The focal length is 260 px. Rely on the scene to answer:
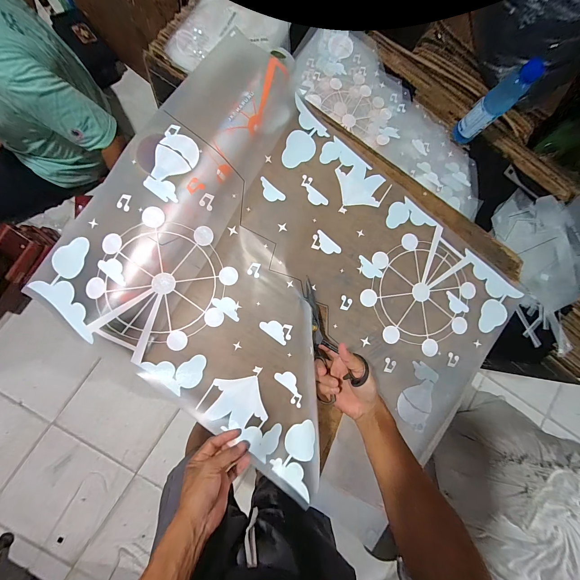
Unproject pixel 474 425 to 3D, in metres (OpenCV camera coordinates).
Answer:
(0.822, 0.601, 1.173)

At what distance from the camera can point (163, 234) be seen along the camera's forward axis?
0.446 m

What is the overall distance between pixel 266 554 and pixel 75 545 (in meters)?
1.294

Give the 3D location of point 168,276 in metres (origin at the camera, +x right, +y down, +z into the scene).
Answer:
(-0.212, -0.024, 0.460)

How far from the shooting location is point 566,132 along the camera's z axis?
1.258 metres

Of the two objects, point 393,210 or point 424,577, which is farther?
point 393,210

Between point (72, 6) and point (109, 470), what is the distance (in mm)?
2066

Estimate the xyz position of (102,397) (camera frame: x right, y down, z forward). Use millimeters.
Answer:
(-826, 472, 1161)

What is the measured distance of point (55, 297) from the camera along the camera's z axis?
43.5 centimetres

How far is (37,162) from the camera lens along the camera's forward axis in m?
0.991

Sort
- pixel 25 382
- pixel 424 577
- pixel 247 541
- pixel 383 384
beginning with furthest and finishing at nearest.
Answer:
pixel 25 382
pixel 383 384
pixel 247 541
pixel 424 577

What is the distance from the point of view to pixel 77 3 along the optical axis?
118.8cm

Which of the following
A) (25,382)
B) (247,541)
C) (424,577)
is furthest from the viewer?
(25,382)

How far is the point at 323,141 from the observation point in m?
0.539

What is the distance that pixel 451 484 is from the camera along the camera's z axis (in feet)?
3.639

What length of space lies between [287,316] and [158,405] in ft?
3.179

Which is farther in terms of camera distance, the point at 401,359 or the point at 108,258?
the point at 401,359

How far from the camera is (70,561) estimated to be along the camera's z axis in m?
1.088

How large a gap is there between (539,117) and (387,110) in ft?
1.830

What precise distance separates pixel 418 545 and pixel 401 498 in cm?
4.4

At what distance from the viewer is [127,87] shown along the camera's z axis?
1285 mm

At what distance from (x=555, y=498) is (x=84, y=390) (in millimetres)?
1774

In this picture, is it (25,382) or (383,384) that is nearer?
(383,384)
